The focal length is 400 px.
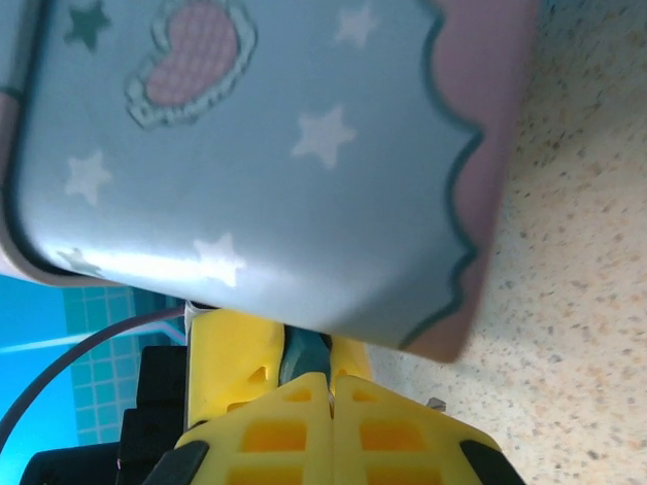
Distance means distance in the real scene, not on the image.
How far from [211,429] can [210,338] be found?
0.055 m

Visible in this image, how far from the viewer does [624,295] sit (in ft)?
0.437

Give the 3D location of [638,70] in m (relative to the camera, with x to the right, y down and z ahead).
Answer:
(0.097, -0.053, 0.122)

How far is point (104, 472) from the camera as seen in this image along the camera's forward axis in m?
0.196

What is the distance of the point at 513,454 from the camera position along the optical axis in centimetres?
19.8

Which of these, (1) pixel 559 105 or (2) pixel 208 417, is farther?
(1) pixel 559 105

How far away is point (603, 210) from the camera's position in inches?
5.45

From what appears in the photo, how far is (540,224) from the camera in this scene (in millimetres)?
167

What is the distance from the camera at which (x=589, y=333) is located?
0.486 ft

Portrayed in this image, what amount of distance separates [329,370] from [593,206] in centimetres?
11.2

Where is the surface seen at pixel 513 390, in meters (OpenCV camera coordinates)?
(0.093, 0.072, 0.194)

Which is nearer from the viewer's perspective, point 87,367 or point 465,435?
point 465,435

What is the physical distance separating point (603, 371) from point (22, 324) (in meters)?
0.799

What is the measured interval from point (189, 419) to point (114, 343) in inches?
26.71

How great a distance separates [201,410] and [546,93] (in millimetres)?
167

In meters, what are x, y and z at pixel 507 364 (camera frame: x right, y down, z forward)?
(0.091, 0.060, 0.197)

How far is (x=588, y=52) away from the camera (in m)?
0.138

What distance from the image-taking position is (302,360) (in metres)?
0.102

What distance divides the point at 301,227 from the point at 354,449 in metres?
0.035

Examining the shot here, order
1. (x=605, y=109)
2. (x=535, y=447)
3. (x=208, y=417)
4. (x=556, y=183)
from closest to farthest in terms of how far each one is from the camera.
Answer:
(x=208, y=417) < (x=605, y=109) < (x=556, y=183) < (x=535, y=447)

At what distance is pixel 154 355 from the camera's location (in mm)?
169

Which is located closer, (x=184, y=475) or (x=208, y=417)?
(x=184, y=475)

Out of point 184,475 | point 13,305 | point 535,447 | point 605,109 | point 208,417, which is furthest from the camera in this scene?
point 13,305
